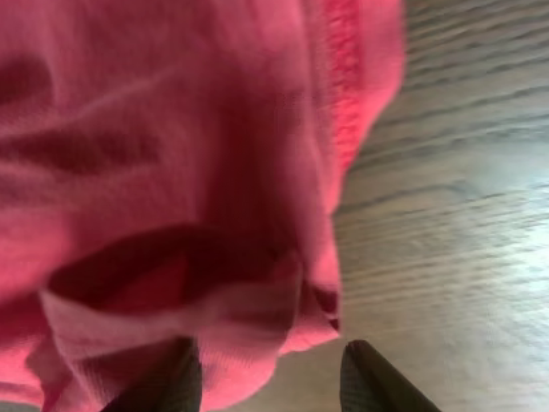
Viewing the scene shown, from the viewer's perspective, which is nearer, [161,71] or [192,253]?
[161,71]

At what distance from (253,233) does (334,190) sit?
2.3cm

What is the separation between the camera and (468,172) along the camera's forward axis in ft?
0.33

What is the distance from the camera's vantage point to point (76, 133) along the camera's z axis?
0.10 m

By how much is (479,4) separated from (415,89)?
2.0cm

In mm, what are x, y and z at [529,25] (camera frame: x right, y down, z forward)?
(50, -36, 85)

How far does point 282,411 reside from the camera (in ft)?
0.49

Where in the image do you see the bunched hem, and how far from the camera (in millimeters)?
(247, 311), 112 millimeters

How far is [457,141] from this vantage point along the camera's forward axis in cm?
9.7

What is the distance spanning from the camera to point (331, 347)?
13.3cm

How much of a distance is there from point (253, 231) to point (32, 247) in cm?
6.3

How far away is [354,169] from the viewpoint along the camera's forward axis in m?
0.10

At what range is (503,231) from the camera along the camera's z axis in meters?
0.11

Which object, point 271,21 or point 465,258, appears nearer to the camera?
point 271,21

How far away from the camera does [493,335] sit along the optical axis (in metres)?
0.12

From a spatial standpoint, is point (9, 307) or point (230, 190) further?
point (9, 307)

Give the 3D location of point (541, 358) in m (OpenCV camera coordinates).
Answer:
(0.077, 0.044, 0.124)

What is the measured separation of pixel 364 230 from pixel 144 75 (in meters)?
0.07
